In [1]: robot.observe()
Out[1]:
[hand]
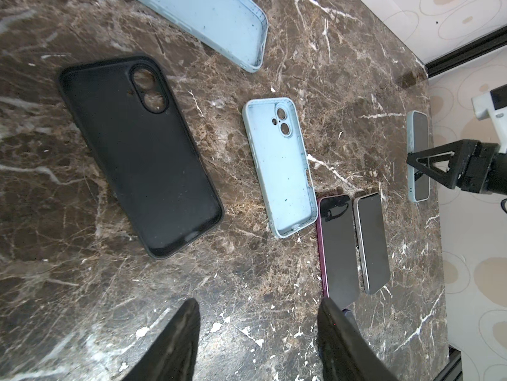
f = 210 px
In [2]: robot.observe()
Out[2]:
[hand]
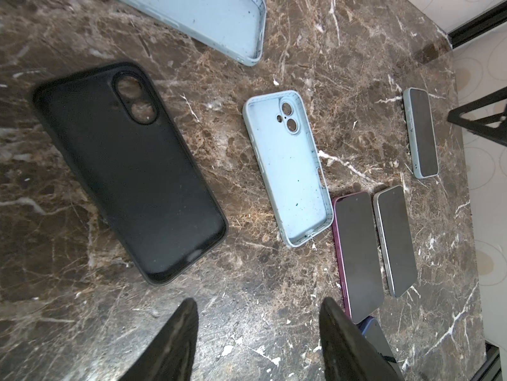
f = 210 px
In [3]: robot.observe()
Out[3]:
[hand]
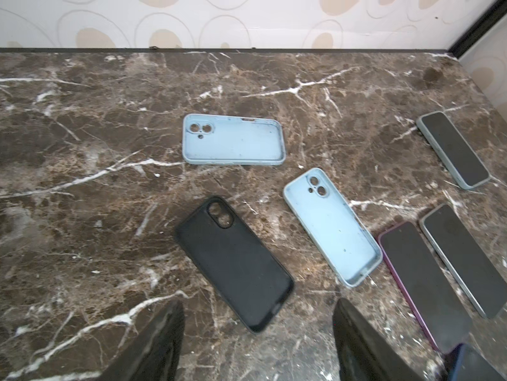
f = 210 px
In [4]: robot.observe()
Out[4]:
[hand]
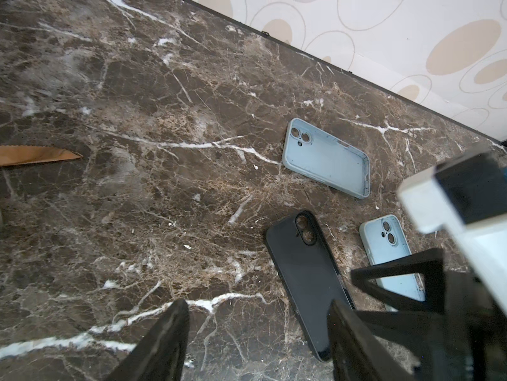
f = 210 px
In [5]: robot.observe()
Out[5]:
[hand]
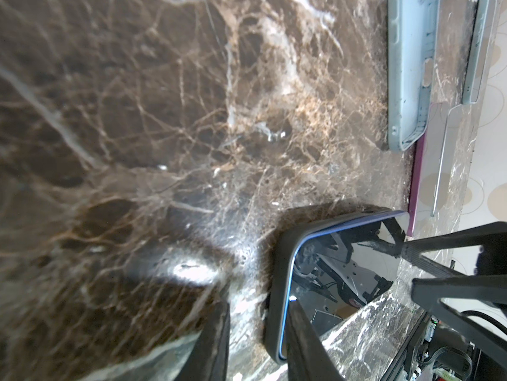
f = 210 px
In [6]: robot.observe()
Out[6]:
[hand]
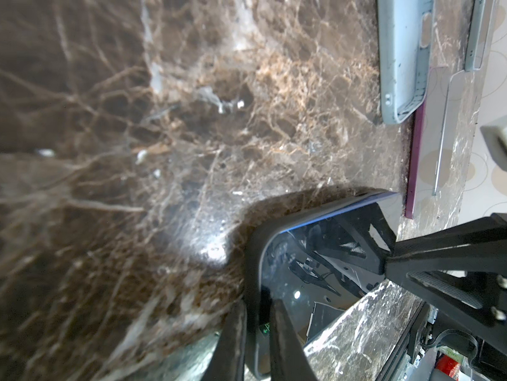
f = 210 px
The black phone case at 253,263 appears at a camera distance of 9 cm.
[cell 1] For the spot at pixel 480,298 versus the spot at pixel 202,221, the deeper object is the spot at pixel 480,298.
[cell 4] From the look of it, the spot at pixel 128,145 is 23 cm from the camera.
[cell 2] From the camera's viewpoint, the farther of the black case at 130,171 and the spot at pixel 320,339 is the spot at pixel 320,339.
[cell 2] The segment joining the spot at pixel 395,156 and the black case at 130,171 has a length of 37 cm.
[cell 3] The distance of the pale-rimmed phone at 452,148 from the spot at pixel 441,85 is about 19 cm.
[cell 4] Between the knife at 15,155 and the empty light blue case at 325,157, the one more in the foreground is the knife.
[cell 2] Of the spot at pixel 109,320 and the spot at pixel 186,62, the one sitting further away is the spot at pixel 186,62.
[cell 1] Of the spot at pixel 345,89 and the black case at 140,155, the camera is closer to the black case at 140,155.
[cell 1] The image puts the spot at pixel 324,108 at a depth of 32 cm.
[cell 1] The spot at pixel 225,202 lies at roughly 22 cm from the camera.
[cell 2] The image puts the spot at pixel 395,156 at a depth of 34 cm.
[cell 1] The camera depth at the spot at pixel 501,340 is 48 cm.
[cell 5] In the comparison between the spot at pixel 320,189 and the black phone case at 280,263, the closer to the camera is the black phone case at 280,263.
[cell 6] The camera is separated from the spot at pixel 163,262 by 7 cm.
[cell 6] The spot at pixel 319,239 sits 11 cm from the camera.
